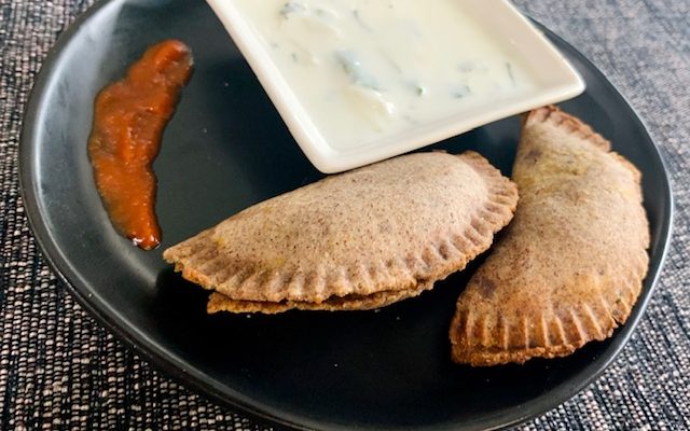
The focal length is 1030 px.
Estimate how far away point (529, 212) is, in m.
0.365
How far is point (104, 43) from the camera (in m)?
0.395
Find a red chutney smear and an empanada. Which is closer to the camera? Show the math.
Red chutney smear: pixel (136, 137), depth ≈ 37.3 cm
Empanada: pixel (352, 236), depth ≈ 33.0 cm
Comparison: 33.0 < 37.3
Closer to the camera: empanada
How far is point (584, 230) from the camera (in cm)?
35.1
